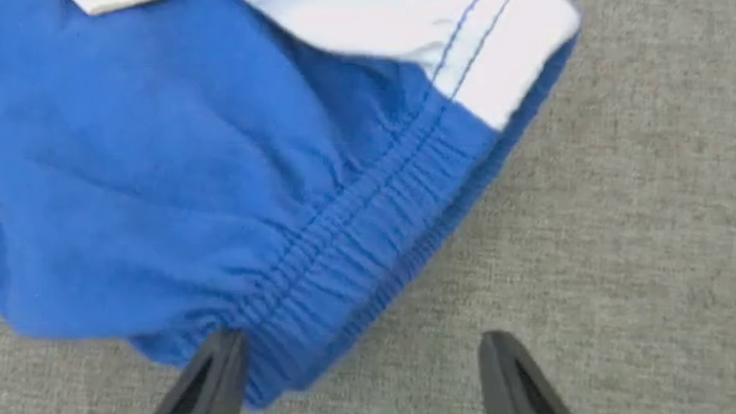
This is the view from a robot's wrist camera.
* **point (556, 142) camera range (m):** 0.158
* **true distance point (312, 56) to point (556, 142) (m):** 0.065
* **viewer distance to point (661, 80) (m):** 0.162
